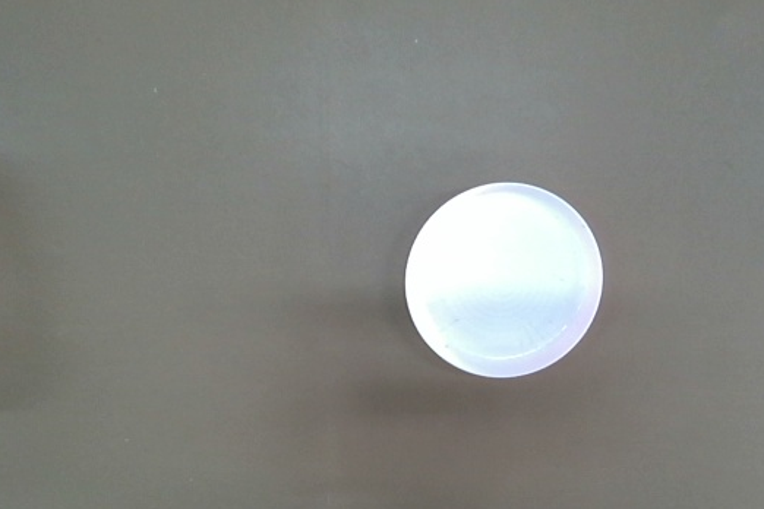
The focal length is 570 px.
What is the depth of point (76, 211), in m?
0.540
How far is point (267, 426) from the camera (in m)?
0.588
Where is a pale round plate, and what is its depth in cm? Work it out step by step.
Location: (502, 277)
Opposite edges: (406, 280), (602, 280)
Span in pixels = 602 - 406 = 196 px
Physical span ≈ 18.4 cm
Depth = focal length · physical span / span in pixels = 570 · 18.4 / 196 = 53.5 cm
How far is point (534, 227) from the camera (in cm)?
53.6
